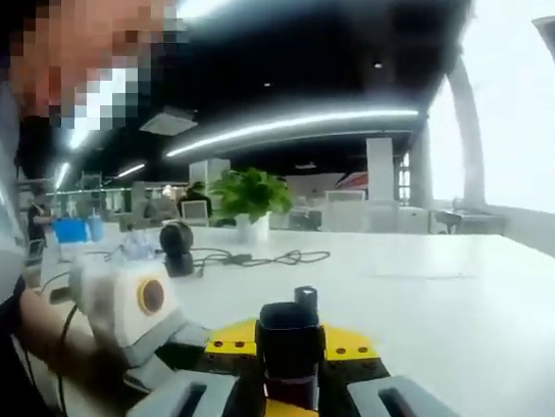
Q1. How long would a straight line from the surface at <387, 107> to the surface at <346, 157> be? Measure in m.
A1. 1.80 m

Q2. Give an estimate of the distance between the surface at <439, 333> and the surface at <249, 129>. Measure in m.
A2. 4.38 m

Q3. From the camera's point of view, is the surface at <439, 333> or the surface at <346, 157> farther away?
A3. the surface at <346, 157>

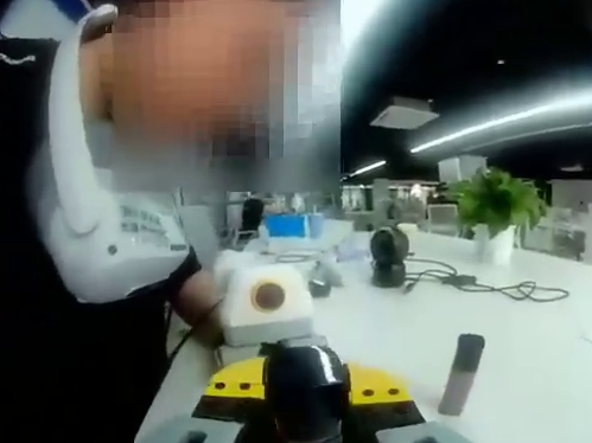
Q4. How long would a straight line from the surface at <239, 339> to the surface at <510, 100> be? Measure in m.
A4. 4.19 m

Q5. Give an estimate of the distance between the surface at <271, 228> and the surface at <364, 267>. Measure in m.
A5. 0.86 m

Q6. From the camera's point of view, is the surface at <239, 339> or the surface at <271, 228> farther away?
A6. the surface at <271, 228>

